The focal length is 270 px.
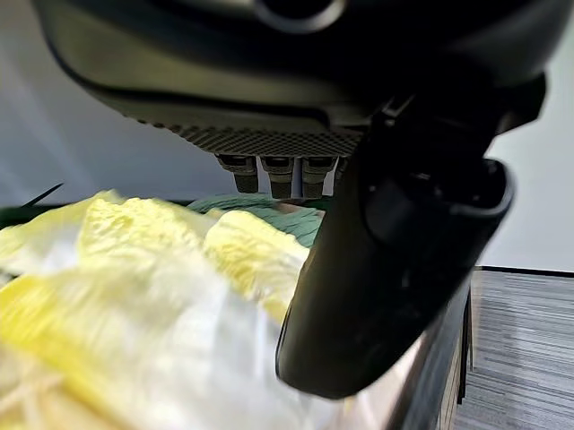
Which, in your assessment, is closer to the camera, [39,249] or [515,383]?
[39,249]

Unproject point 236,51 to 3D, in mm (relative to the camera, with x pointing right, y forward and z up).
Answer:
(-10, 41, 26)

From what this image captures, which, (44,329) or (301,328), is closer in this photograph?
(301,328)

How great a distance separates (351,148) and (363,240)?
0.031m

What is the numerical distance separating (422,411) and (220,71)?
0.437ft

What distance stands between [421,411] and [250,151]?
0.118 meters

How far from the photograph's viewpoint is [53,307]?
0.505ft

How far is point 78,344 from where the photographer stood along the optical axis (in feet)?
0.448

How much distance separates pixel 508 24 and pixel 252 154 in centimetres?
6.8

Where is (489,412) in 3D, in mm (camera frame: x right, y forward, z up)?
(587, 844, -577)

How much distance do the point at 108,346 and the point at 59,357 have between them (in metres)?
0.020

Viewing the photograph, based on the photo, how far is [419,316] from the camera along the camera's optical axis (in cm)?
5.8

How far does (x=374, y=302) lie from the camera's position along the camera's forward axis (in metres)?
0.058

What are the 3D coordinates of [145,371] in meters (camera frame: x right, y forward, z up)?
(-0.076, 0.133, -0.071)

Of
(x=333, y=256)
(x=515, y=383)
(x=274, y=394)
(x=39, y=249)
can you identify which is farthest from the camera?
(x=515, y=383)

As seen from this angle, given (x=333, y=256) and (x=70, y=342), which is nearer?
(x=333, y=256)

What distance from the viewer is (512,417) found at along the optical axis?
0.818 metres

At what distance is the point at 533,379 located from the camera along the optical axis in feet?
3.149

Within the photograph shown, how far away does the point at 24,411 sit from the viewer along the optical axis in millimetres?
107

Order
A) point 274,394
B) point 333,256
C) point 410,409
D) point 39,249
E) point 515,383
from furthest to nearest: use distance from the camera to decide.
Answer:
point 515,383, point 39,249, point 274,394, point 410,409, point 333,256

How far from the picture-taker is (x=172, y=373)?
13.6 cm

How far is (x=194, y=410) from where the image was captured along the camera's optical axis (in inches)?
4.82

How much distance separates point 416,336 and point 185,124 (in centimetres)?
7.1
